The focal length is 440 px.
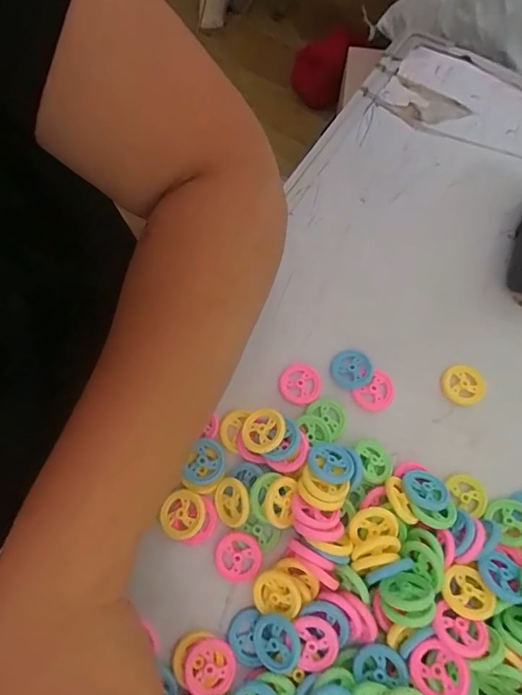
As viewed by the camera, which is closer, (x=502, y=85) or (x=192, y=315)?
(x=192, y=315)

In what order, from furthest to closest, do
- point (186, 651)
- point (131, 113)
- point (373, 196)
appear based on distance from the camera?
point (373, 196)
point (186, 651)
point (131, 113)

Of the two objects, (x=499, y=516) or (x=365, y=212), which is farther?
(x=365, y=212)

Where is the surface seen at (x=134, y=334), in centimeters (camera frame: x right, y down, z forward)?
(-7.2, -0.8, 24.8)

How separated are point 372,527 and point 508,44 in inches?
24.90

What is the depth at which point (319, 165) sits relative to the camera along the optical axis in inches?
15.29

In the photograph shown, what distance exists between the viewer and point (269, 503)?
0.27m

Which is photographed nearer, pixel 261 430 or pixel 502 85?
pixel 261 430

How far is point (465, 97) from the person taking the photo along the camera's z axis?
1.357 feet

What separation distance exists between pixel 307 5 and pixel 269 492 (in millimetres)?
1318

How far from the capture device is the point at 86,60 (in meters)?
0.20

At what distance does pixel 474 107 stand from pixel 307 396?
0.32m

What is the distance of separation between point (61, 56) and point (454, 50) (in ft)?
1.28

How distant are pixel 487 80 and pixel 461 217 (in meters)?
0.15

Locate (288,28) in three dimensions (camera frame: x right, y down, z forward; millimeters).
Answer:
(77, -908, 1254)

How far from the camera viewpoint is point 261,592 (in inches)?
10.47

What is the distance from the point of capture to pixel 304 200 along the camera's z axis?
1.286 feet

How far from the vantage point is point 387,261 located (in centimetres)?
38.8

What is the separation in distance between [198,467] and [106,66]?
0.751 feet

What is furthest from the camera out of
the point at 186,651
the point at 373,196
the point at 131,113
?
the point at 373,196

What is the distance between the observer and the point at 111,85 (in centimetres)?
21.5

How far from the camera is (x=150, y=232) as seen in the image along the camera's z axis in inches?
9.11

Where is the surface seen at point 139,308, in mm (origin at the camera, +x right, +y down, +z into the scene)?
(-68, -22, 246)
